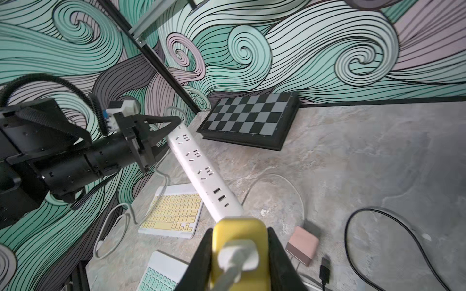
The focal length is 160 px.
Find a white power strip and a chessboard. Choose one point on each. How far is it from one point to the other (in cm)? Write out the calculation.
White power strip: pixel (220, 201), depth ≈ 26.9 cm
Chessboard: pixel (250, 120), depth ≈ 51.9 cm
Difference in the image plane ≈ 17.2 cm
Depth difference = 51.9 - 26.9 = 25.0 cm
Distance = √(difference in the image plane² + depth difference²) = √(17.2² + 25.0²) = 30.3 cm
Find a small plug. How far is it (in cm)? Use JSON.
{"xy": [324, 275], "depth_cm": 24.8}
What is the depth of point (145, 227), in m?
0.53
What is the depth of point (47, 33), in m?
0.50
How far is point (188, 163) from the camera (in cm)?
29.7
